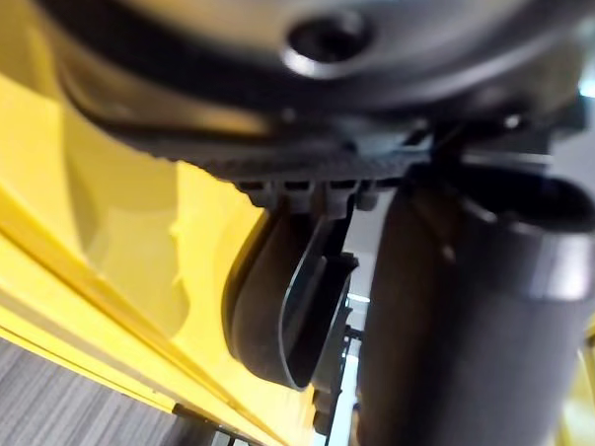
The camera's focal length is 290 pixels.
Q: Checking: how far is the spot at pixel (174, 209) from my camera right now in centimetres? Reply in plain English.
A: Approximately 11.9 centimetres.
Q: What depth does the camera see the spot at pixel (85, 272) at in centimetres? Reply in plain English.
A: Roughly 9.0 centimetres from the viewpoint.
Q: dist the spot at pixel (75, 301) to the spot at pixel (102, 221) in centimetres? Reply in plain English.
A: ~2.6 centimetres
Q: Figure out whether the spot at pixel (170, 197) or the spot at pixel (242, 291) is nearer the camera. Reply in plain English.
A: It looks like the spot at pixel (170, 197) is nearer.
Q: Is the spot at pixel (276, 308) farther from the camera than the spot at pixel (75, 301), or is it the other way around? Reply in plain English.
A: I think the spot at pixel (276, 308).
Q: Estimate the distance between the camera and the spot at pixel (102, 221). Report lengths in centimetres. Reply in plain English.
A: Somewhere near 9.1 centimetres.
